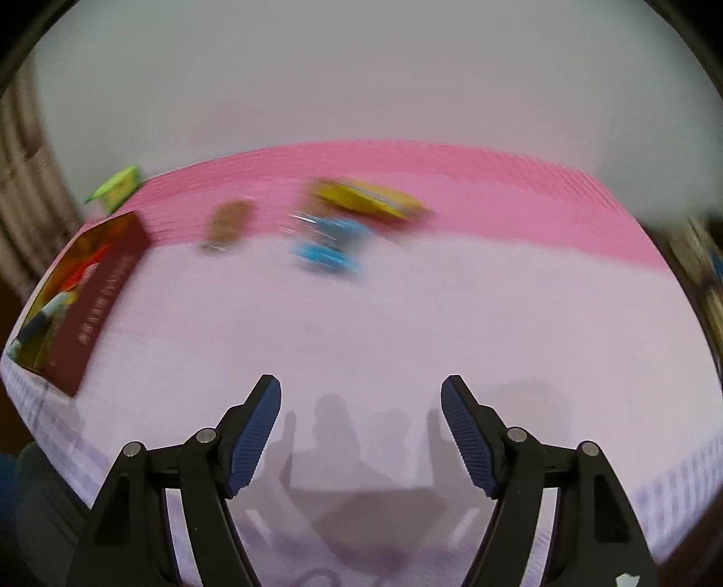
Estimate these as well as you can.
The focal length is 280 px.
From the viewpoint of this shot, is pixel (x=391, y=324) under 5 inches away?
No
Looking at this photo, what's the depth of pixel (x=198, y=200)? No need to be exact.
13 inches
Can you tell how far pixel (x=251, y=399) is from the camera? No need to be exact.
4 inches
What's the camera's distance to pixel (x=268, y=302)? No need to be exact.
8 inches
